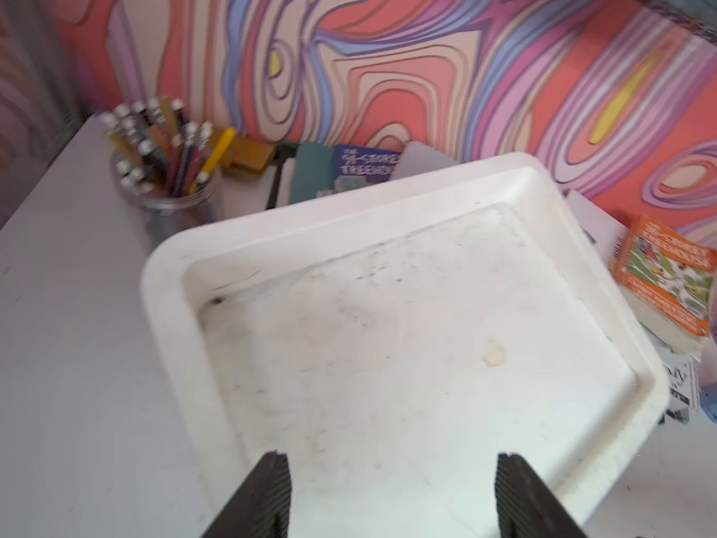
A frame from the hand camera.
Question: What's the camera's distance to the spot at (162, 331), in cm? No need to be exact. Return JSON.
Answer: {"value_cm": 15}

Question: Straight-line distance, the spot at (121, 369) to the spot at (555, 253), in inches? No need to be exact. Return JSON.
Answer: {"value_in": 17}

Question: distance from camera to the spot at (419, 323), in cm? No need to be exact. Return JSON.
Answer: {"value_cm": 21}

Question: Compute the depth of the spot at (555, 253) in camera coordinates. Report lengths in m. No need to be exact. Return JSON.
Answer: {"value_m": 0.26}

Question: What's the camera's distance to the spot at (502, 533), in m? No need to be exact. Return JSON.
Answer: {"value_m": 0.09}

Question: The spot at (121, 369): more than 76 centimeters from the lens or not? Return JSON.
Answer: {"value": false}

